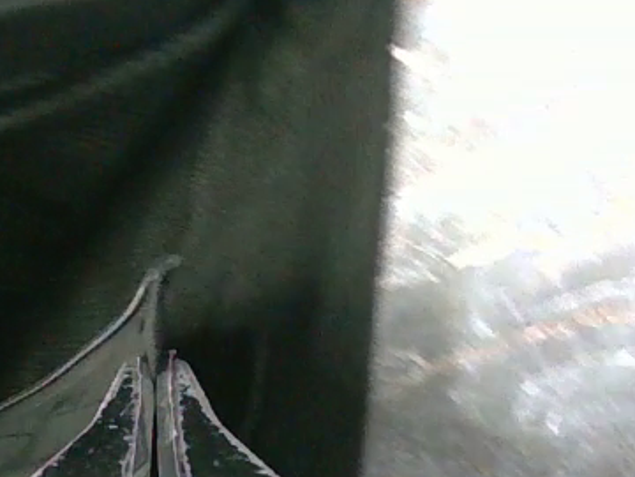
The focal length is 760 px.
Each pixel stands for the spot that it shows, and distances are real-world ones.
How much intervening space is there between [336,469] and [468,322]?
44 millimetres

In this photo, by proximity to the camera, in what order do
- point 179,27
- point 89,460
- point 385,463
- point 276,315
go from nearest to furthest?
point 89,460 → point 385,463 → point 276,315 → point 179,27

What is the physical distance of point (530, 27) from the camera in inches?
7.56

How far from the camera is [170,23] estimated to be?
0.227 meters

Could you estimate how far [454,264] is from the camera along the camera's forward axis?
18.1cm

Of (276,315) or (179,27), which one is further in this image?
(179,27)

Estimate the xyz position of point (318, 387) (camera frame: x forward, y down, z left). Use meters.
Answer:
(0.184, 0.036, 0.000)

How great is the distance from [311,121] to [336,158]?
0.015 metres

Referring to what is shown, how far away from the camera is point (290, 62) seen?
22.1 cm

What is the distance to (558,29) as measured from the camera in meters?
0.188

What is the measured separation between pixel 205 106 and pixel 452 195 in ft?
0.279

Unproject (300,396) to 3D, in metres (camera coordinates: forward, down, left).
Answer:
(0.185, 0.038, 0.004)

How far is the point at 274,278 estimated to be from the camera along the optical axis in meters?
0.200

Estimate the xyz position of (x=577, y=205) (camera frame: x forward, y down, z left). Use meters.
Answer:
(0.172, -0.006, -0.052)

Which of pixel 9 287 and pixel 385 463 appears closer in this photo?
pixel 385 463

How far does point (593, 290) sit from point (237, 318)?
85mm

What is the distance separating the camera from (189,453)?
0.094 m

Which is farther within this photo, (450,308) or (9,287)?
(9,287)

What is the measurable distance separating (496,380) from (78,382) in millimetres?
126

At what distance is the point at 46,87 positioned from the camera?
20.8 cm

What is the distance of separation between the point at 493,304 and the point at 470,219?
0.021 metres

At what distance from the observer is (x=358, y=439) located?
6.95 inches

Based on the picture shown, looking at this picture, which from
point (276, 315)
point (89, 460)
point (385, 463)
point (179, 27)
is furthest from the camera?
point (179, 27)
